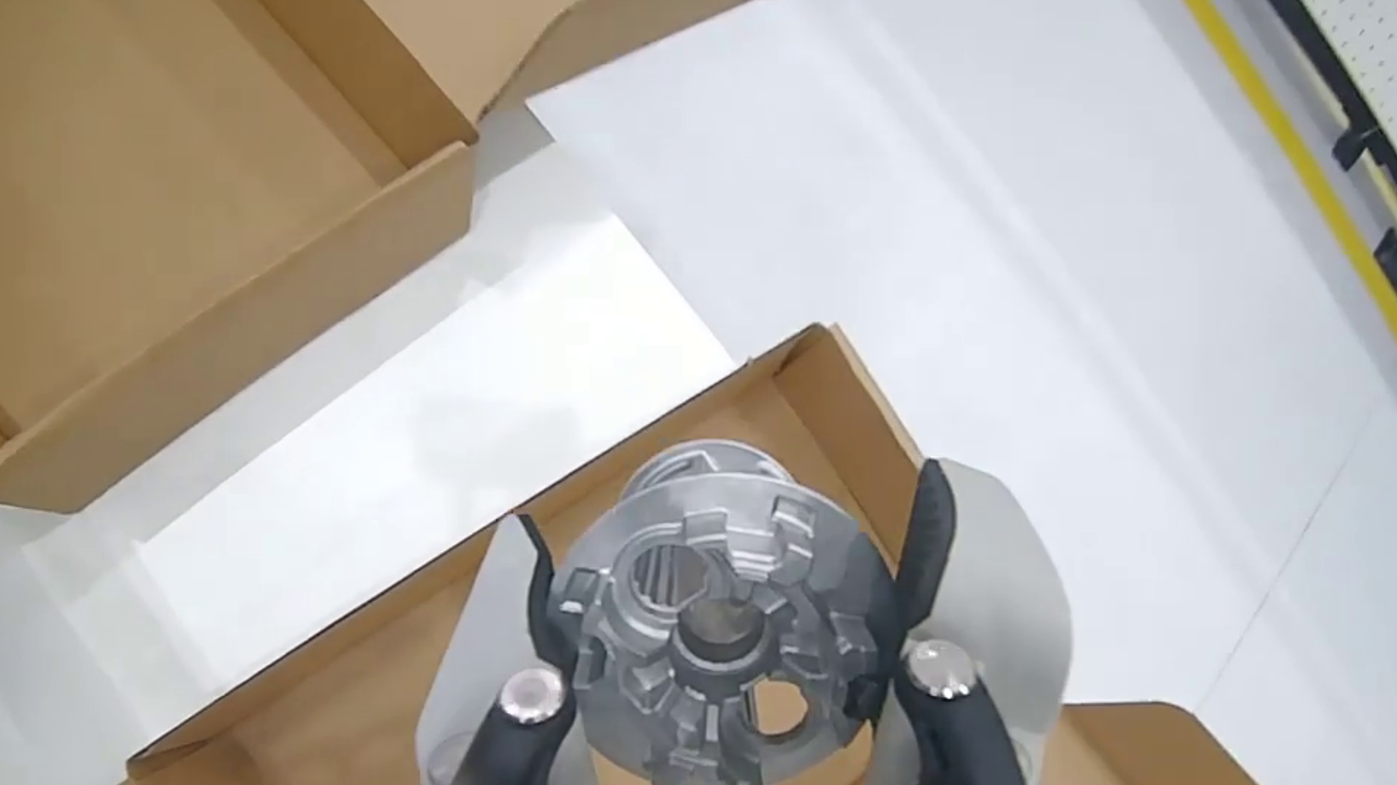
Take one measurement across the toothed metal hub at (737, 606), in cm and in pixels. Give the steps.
Physical size ≈ 5.4 cm
Endpoints: (623, 767), (818, 493)
Apparent size = √((818 − 623)² + (767 − 493)²) = 336 px
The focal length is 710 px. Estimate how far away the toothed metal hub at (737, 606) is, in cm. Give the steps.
Distance from the camera = focal length × physical size ÷ apparent size = 710 × 5.4 ÷ 336 = 11.4 cm
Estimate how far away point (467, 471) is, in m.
0.318
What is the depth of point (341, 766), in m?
0.292
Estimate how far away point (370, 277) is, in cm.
29.5
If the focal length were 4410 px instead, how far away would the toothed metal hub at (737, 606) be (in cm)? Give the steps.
Distance from the camera = focal length × physical size ÷ apparent size = 4410 × 5.4 ÷ 336 = 70.9 cm
